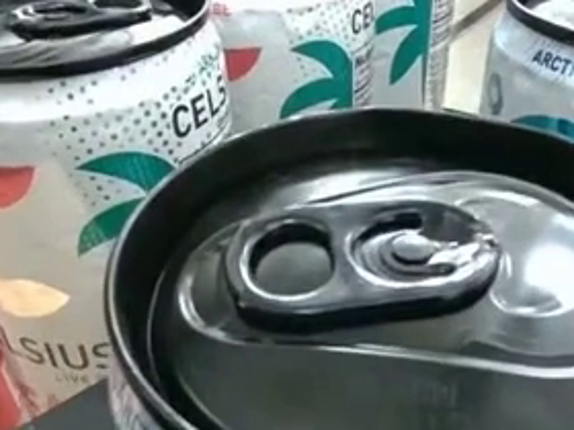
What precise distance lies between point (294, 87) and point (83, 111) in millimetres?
59

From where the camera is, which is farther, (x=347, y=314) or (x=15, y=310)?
(x=15, y=310)

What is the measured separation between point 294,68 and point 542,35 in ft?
0.18

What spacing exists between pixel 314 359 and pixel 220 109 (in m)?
0.07

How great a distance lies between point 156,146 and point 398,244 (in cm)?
5.5

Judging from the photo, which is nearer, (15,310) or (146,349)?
(146,349)

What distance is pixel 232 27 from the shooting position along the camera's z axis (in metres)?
0.14

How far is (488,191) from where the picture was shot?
0.08 meters

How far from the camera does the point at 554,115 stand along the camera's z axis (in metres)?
0.11

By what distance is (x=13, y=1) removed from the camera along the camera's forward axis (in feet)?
0.42

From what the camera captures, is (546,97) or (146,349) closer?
(146,349)

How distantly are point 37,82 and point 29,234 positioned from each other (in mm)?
26

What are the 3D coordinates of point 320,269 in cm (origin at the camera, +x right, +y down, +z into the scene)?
(0.4, 0.6, 7.1)

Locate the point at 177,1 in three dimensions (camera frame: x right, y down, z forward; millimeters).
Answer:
(-20, -41, 131)

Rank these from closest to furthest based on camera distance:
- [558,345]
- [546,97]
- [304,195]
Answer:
[558,345]
[304,195]
[546,97]

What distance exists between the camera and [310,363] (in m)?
0.06

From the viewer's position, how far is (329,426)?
60mm

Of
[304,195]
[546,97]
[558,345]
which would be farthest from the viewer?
[546,97]

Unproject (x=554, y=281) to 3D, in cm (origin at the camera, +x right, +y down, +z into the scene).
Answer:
(2.8, 0.7, 6.8)

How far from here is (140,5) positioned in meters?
0.13

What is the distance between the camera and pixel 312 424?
61mm

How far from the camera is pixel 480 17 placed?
9.932 feet
